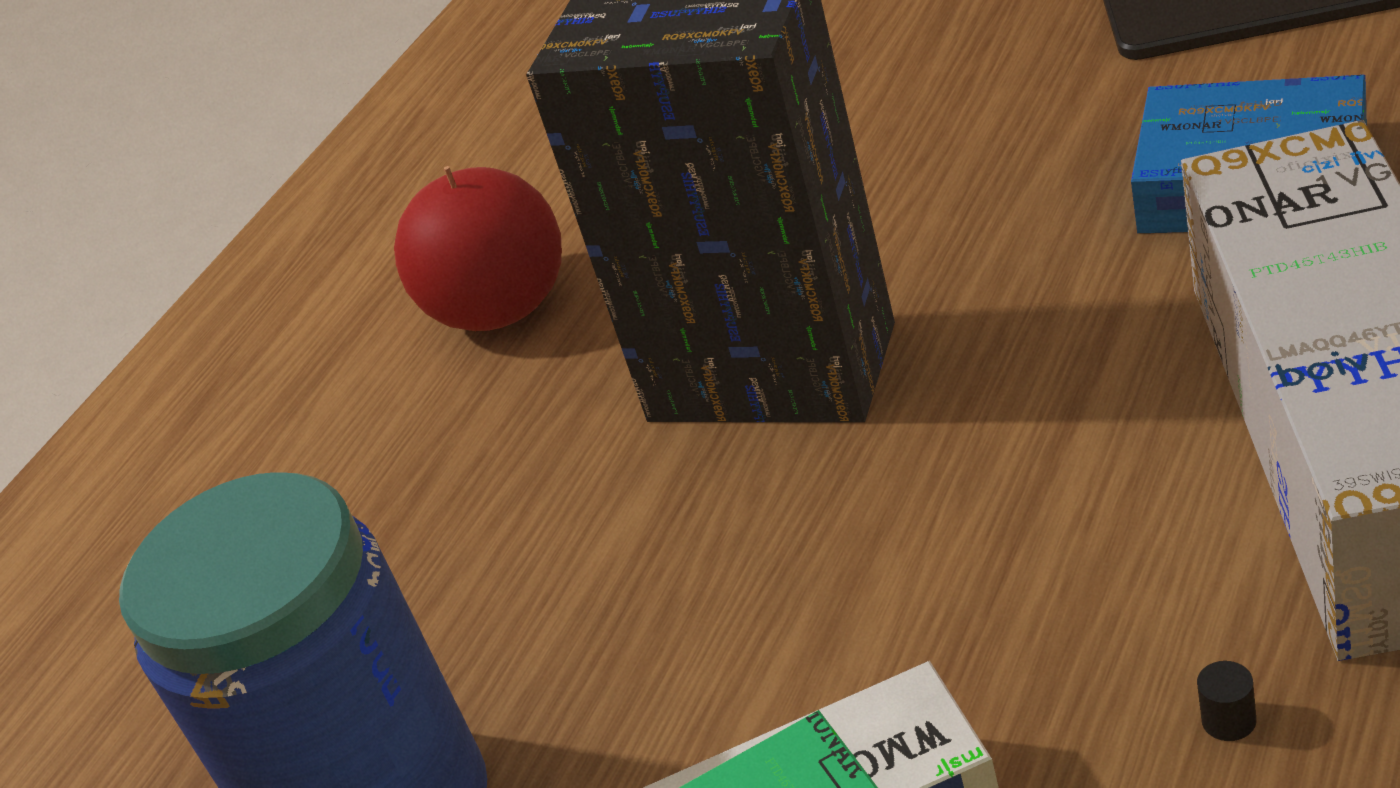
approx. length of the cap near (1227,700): 1.0 inches.
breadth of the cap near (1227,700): 0.7 inches.
